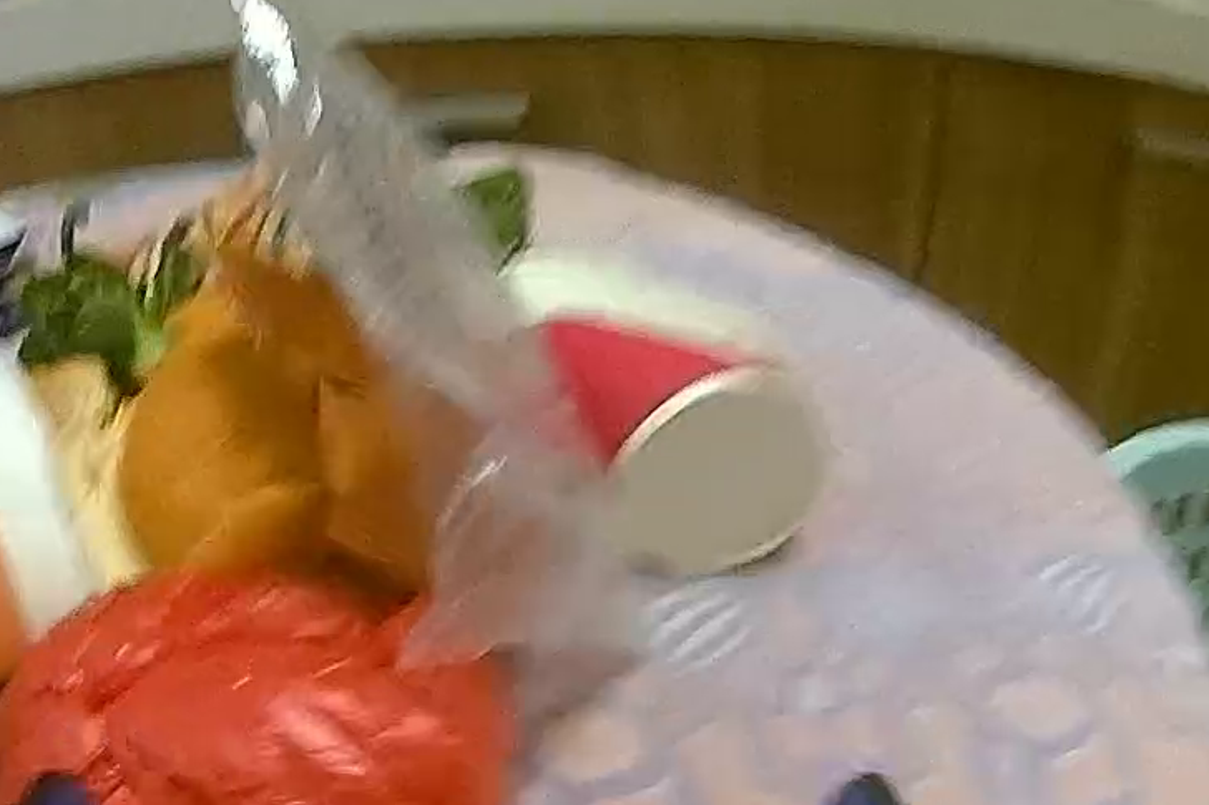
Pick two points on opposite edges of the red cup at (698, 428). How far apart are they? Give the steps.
Physical size ≈ 5.7 cm
Edge pixels: (660, 334), (752, 561)
Apparent size = √((752 − 660)² + (561 − 334)²) = 245 px
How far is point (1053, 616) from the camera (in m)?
0.216
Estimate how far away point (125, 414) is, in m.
0.238
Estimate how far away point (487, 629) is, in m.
0.174
